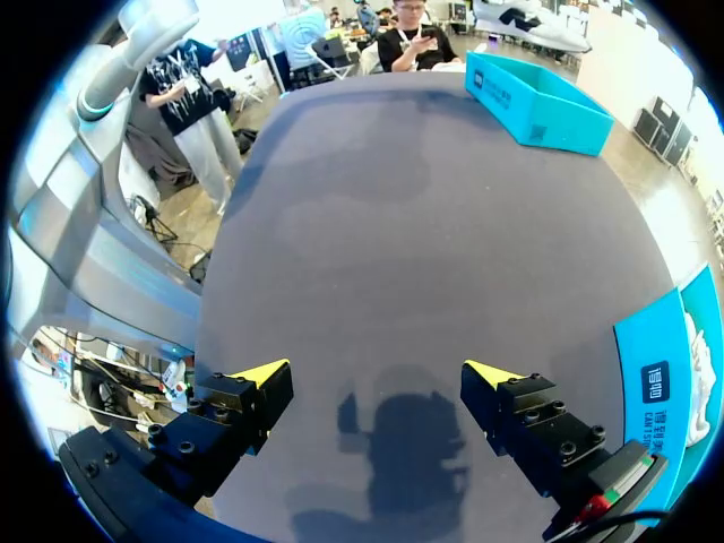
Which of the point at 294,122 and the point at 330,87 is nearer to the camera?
the point at 294,122

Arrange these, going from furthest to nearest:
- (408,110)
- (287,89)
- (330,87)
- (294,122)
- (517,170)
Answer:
(287,89)
(330,87)
(294,122)
(408,110)
(517,170)

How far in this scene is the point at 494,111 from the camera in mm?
440

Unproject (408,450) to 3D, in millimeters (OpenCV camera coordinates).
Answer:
(34, 187, 207)

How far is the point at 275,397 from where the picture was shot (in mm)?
82

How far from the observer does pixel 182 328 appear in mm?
525

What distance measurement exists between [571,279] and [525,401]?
0.306m

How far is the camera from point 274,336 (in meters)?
0.281

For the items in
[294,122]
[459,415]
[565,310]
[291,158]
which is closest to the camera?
[459,415]

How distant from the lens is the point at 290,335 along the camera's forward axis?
0.919 feet

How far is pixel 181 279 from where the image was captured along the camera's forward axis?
0.533m

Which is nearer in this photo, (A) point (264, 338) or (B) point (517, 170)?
(A) point (264, 338)

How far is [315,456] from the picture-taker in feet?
0.696

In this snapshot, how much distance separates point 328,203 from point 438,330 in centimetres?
25.7

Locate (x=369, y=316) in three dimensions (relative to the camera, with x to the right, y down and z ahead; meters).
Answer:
(-0.010, 0.045, 0.280)

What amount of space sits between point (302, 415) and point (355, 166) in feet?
1.321

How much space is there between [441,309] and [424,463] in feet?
0.599

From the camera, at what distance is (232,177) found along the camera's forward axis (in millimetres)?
1467

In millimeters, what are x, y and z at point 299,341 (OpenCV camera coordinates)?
(-97, 78, 275)

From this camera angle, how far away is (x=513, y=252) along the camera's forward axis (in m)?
0.292

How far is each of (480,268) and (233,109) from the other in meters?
4.470

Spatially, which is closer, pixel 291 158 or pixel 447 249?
pixel 447 249
